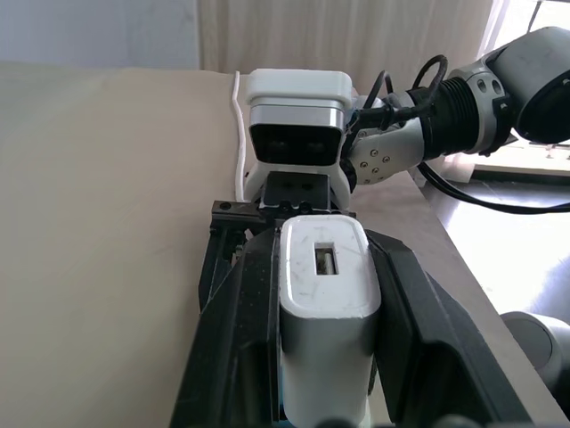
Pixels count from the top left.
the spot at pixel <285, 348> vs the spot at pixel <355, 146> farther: spot at pixel <355, 146>
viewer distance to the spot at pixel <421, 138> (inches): 10.1
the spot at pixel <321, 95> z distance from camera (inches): 5.7
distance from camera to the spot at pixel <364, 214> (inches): 11.6
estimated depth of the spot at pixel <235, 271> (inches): 3.0
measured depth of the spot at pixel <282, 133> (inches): 6.2
